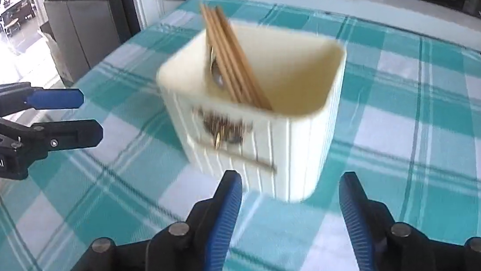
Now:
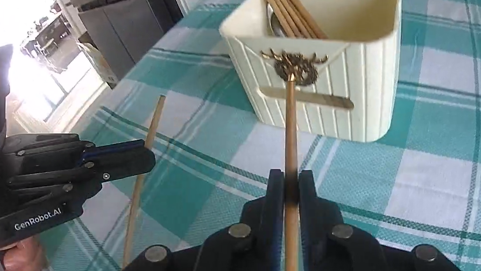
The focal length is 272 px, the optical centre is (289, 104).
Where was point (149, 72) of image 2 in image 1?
[94, 89]
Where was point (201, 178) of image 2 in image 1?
[129, 212]
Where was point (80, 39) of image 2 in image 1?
[42, 27]
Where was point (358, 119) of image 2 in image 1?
[282, 182]
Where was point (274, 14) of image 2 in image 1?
[216, 60]
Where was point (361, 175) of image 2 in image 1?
[280, 232]
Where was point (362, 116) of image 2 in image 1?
[286, 179]
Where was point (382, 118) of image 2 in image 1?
[306, 182]
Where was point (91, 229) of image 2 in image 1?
[26, 241]
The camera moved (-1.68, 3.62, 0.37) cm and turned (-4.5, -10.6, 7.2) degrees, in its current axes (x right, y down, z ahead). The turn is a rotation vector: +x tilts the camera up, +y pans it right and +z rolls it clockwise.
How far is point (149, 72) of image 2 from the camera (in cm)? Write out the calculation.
In image 1: (94, 89)
Lens distortion: too large to triangulate
Estimated depth ≈ 45.9 cm
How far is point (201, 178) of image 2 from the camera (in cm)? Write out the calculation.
In image 1: (129, 212)
Lens distortion: too large to triangulate
Estimated depth ≈ 28.2 cm
